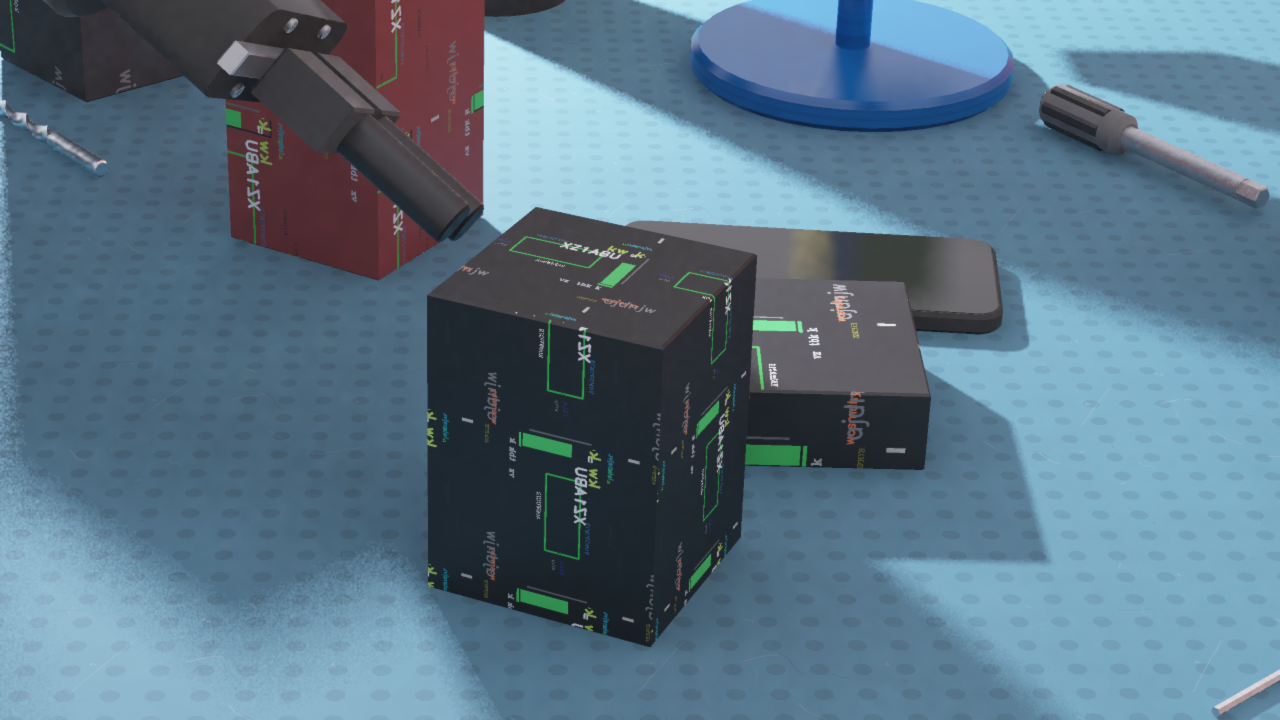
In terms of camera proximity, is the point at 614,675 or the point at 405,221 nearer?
the point at 614,675

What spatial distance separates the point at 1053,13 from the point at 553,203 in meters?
0.336

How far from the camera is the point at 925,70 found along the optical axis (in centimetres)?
116.4

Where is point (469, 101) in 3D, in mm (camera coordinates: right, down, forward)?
(-65, -98, 1013)

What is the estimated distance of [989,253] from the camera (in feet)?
3.312

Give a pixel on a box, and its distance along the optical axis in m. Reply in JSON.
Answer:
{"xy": [588, 421], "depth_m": 0.752}

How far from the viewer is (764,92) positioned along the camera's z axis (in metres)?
1.140

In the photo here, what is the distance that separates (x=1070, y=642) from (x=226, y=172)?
441 mm

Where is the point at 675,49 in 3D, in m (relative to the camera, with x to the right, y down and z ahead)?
(0.016, -0.142, 1.217)

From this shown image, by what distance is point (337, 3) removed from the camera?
3.110ft

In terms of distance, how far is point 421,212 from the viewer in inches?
31.21

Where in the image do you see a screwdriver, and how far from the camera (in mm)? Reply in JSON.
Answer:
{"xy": [1125, 136], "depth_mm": 1109}

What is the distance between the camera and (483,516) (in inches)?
30.76

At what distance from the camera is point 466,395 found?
76.6 centimetres

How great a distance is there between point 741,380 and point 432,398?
9.5cm

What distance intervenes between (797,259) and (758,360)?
12.7 cm

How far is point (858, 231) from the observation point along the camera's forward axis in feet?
3.424

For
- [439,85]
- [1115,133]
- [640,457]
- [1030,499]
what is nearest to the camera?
[640,457]

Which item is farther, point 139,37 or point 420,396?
point 139,37
